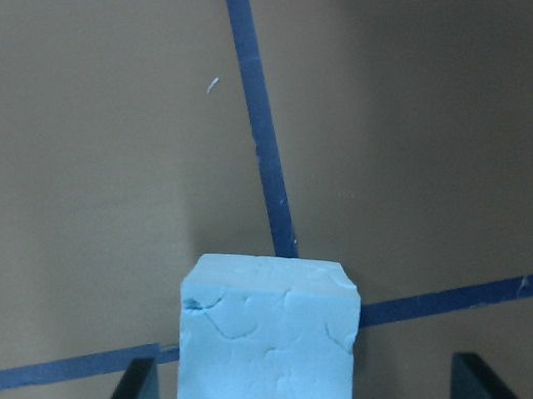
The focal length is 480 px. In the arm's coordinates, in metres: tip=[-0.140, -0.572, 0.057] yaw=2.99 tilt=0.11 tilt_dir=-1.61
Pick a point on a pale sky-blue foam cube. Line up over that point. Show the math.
Pale sky-blue foam cube: pixel (268, 353)
Spot straight below the gripper: (301, 366)
Error right in the picture ≈ -0.011 m
Error up in the picture ≈ 0.006 m
Picture right, in the arm's axes = (cos(yaw), sin(yaw)) = (cos(2.99), sin(2.99)) = (-0.989, 0.151)
Picture up, in the arm's axes = (-sin(yaw), cos(yaw)) = (-0.151, -0.989)
Move = error right * picture right + error up * picture up = -0.011 * (-0.989, 0.151) + 0.006 * (-0.151, -0.989) = (0.010, -0.008) m
Goal = tip + move = (-0.140, -0.572) + (0.010, -0.008) = (-0.130, -0.580) m
Length of the move = sqrt(0.010^2 + (-0.008)^2) = 0.013 m
Lined up already (within 0.02 m)? 0.013 < 0.02, so yes
